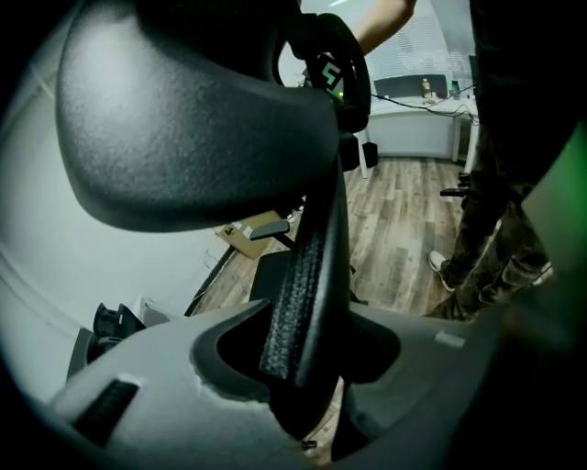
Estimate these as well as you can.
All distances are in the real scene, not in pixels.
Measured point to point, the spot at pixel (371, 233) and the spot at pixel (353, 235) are 15.4 cm apart.
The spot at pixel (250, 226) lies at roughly 147.2 cm from the camera.
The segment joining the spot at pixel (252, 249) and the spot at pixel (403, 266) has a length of 144.6 cm.
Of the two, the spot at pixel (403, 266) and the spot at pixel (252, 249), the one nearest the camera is the spot at pixel (403, 266).
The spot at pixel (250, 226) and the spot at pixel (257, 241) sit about 20.6 cm from each other.
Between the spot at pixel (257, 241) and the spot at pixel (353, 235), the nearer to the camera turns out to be the spot at pixel (353, 235).
